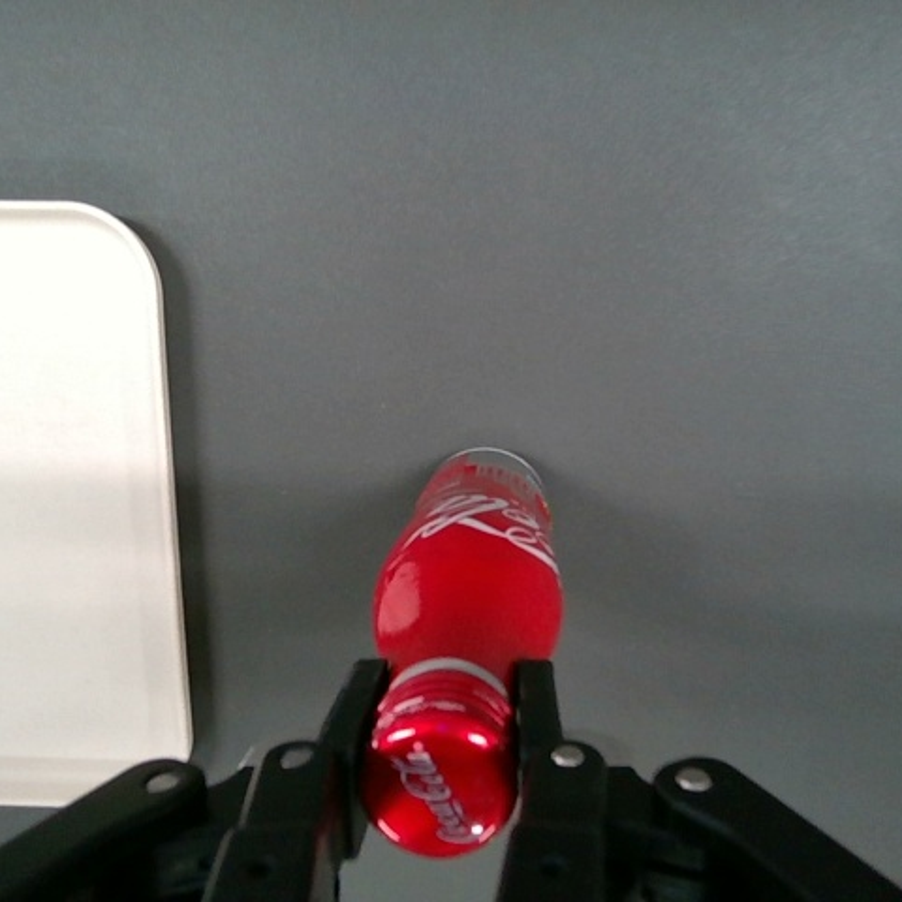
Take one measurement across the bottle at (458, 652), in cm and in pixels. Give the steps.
Physical size ≈ 4.1 cm
Opposite edges: (376, 649), (549, 656)
Size in pixels = √((549 − 376)² + (656 − 649)²) = 173 px
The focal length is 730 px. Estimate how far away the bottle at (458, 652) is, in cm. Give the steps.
Depth = focal length × physical size / size in pixels = 730 × 4.1 / 173 = 17.3 cm
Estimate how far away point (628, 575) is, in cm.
31.8
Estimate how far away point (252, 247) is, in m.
0.298
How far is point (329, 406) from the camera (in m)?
0.308
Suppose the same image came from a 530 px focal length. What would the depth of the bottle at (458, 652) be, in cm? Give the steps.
Depth = focal length × physical size / size in pixels = 530 × 4.1 / 173 = 12.6 cm
